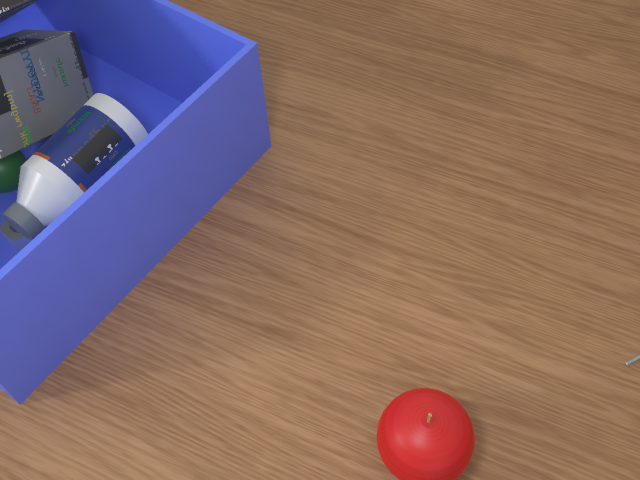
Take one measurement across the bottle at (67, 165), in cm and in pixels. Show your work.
Real span ≈ 12.7 cm
Endpoints: (9, 223), (126, 108)
Span in pixels = √((126 - 9)² + (223 - 108)²) = 164 px
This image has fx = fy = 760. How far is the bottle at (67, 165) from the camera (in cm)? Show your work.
Distance = focal length · real span / span in pixels = 760 · 12.7 / 164 = 58.9 cm
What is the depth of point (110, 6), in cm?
67.5
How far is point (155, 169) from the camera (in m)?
0.559
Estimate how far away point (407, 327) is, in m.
0.582
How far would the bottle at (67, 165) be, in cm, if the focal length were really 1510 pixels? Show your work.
Distance = focal length · real span / span in pixels = 1510 · 12.7 / 164 = 116.9 cm
